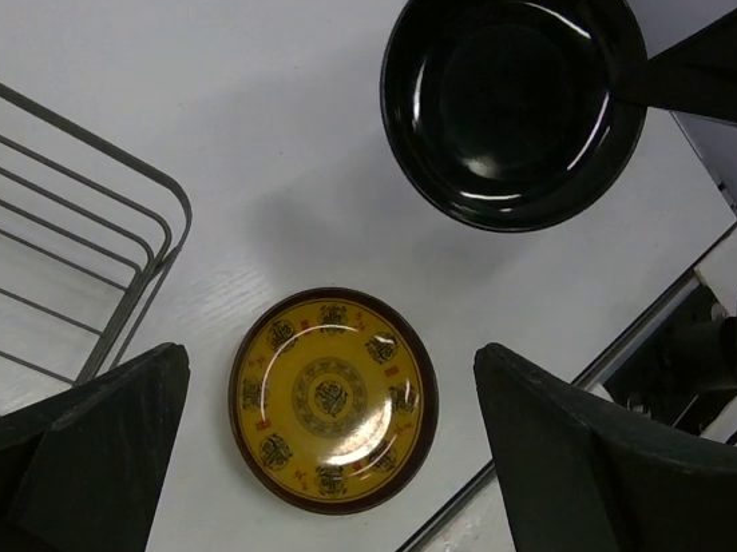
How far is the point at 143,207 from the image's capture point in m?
0.329

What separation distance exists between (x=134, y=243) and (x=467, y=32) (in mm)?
237

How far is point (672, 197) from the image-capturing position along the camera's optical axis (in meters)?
0.594

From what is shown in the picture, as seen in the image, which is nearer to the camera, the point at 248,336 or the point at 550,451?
the point at 550,451

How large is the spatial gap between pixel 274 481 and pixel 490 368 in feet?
0.755

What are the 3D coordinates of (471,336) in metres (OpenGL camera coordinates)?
(0.083, -0.049, -0.424)

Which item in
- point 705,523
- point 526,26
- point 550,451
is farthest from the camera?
point 526,26

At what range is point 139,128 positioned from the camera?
358mm

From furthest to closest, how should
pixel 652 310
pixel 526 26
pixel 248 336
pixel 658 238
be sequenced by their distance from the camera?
pixel 658 238
pixel 652 310
pixel 248 336
pixel 526 26

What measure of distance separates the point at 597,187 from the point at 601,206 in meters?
0.272

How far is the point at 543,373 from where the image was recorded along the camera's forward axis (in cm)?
11.3

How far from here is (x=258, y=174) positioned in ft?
1.266

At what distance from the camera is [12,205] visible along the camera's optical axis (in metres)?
0.309

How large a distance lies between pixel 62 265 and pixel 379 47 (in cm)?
32.1

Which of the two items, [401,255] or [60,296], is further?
[401,255]

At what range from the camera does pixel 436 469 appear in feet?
1.242

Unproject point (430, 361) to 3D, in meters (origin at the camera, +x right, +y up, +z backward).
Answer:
(0.045, -0.063, -0.383)

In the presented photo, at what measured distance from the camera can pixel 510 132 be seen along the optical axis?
0.296 meters

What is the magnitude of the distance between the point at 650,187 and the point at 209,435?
523 mm

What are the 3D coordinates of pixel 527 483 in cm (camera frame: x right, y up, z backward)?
(3.3, -4.3, -10.7)

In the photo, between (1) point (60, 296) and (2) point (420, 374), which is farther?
(2) point (420, 374)

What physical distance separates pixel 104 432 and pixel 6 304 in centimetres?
25.4

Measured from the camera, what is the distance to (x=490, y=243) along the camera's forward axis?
1.509 ft
